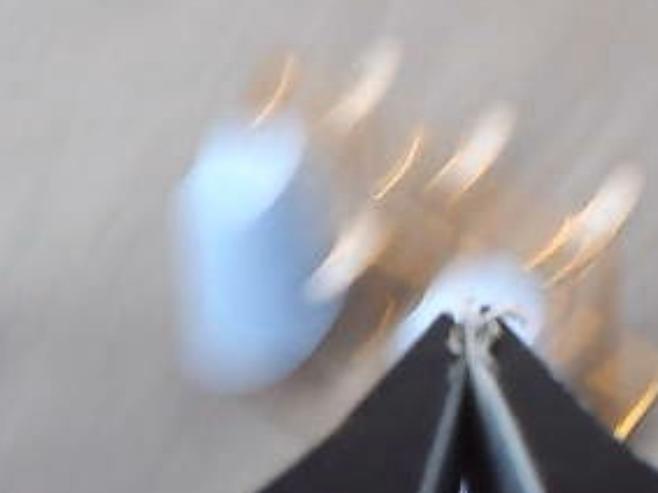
Looking through the camera, pixel (570, 480) is about 90 millimetres away.
From the viewpoint of this photo, pixel (103, 289) is 707 millimetres away.
In camera coordinates, pixel (156, 375) has a depth of 658 millimetres.
As far as I can tell, pixel (635, 336) is 618 millimetres from the camera.
In this image, the depth of pixel (254, 424) is roughly 625 millimetres.
A straight line from pixel (254, 424) to pixel (570, 480) would be 545 millimetres long.
Between pixel (577, 475) and pixel (268, 191), the one that lies farther from the camera is pixel (268, 191).
The straight-line distance between pixel (577, 475) and pixel (268, 191) is 443 millimetres.
